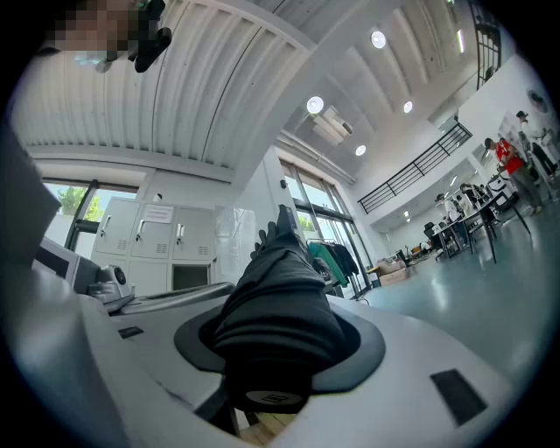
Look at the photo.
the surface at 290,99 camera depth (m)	1.0
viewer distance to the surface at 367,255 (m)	4.3
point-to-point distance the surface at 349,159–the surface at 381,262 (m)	4.4
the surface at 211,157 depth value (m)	1.7
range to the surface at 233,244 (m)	1.1
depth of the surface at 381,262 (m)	4.0
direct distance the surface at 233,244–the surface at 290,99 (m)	1.5
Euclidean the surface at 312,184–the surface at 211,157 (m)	3.6
